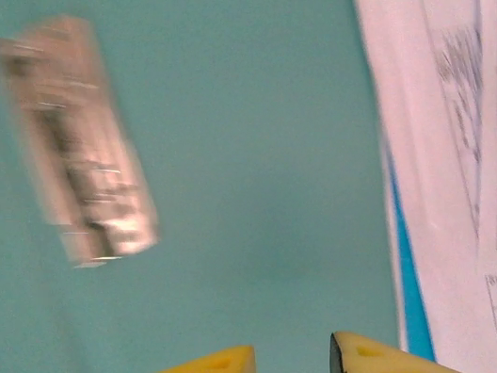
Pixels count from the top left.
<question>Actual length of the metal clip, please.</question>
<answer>Tip to tip, the metal clip measures about 10.1cm.</answer>
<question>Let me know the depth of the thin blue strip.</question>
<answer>In camera coordinates, the thin blue strip has a depth of 16.0cm.</answer>
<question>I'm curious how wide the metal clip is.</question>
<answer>The true width of the metal clip is 4.2cm.</answer>
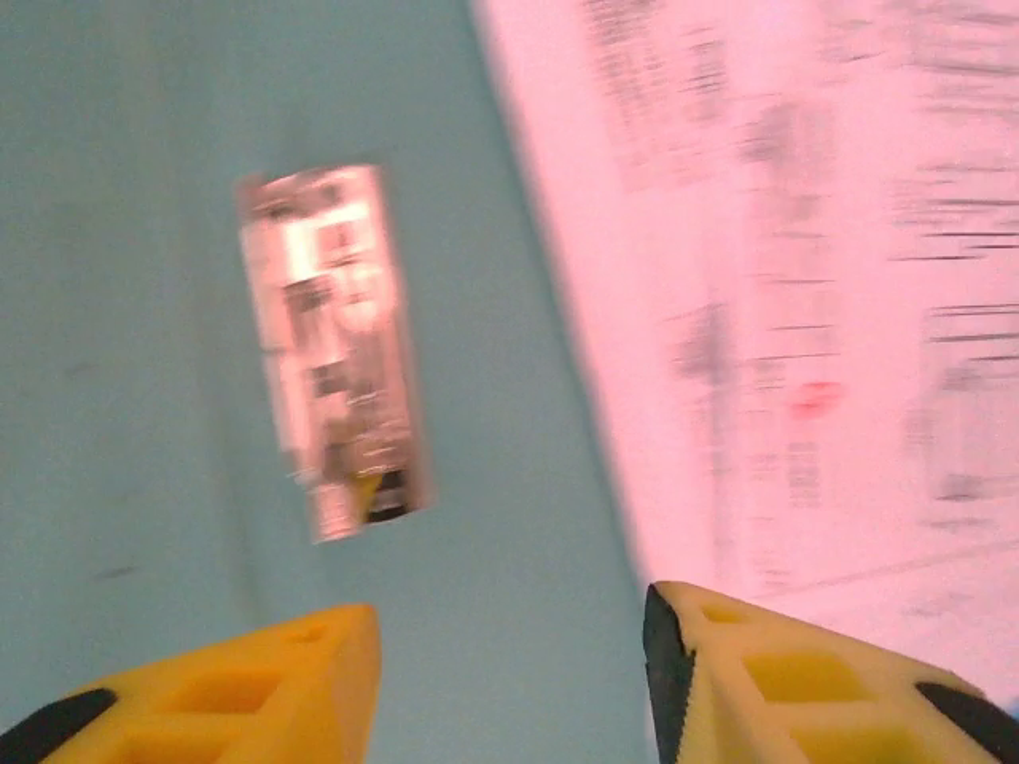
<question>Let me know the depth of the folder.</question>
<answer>In camera coordinates, the folder has a depth of 20.8cm.</answer>
